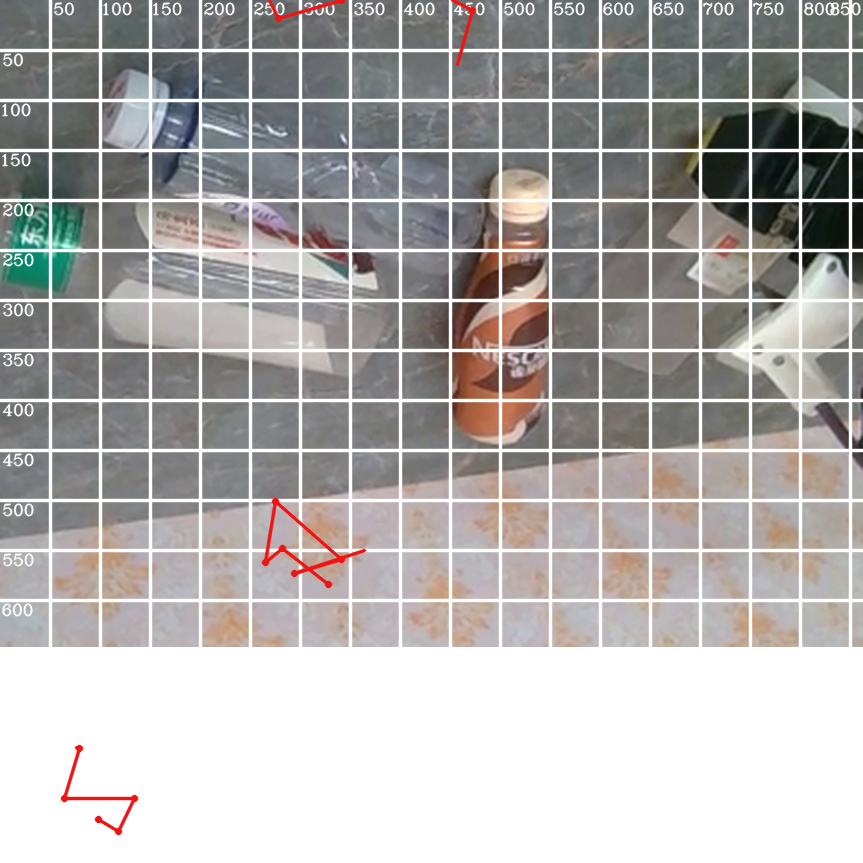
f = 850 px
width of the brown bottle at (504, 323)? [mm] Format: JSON {"answer_mm": 54}
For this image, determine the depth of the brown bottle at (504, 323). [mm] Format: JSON {"answer_mm": 473}
